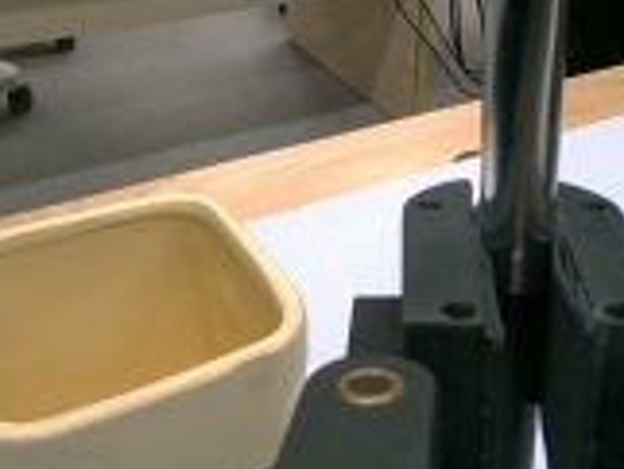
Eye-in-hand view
### how far between the makeup brush @ column 525, row 32 and the spot at column 215, row 354
21.8 cm

### how far between the spot at column 83, row 339 and the spot at column 598, row 9
141.8 cm

### how far between the spot at column 308, row 21 and the spot at column 571, row 343
208.3 cm

### how far between the spot at column 362, row 87 and the spot at column 29, row 288
177.7 cm

### Could you check if the spot at column 83, row 339 is closer to the camera than 40 cm?
Yes

### Is the makeup brush @ column 525, row 32 set back farther from the camera than the spot at column 29, row 288?
No

### Along the viewing direction, how far away is the spot at column 215, row 354?
28.5 cm

### distance camera the spot at column 362, row 87
197.9 cm

